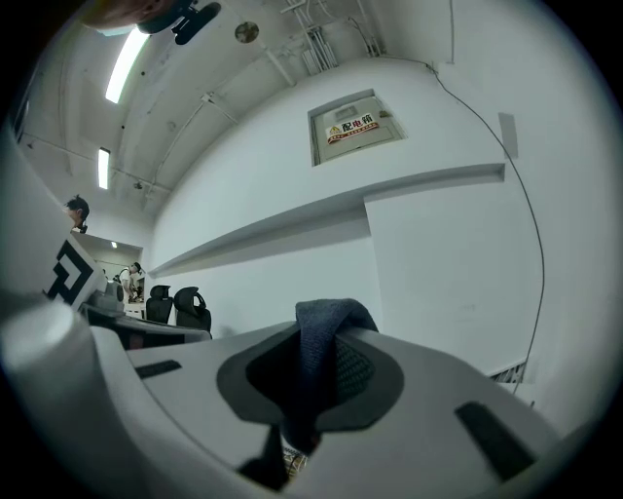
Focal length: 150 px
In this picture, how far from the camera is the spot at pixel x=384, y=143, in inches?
~20.3 in
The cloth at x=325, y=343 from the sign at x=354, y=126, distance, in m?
~0.956 m
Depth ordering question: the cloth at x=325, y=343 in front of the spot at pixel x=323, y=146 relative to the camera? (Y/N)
Y
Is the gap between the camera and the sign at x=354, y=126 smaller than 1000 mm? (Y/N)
Y
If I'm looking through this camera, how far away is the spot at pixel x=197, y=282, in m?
~1.231 m
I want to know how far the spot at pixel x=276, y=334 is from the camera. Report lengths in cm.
~7.9 cm
